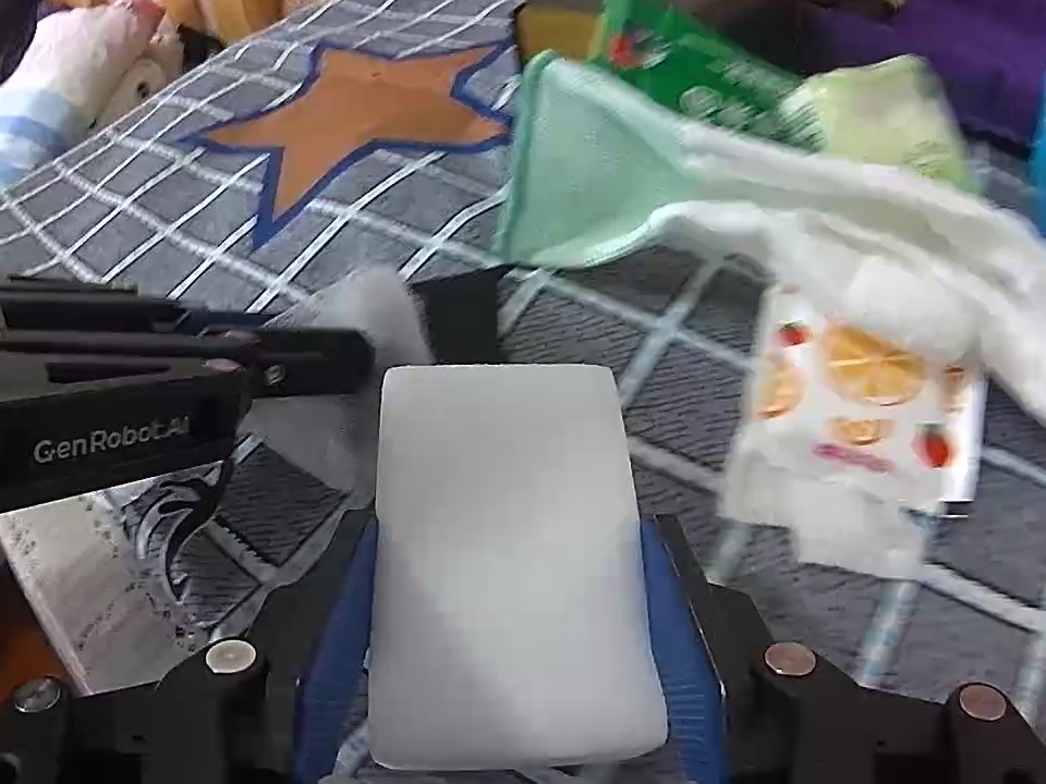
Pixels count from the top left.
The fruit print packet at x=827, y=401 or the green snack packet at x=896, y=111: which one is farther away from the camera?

green snack packet

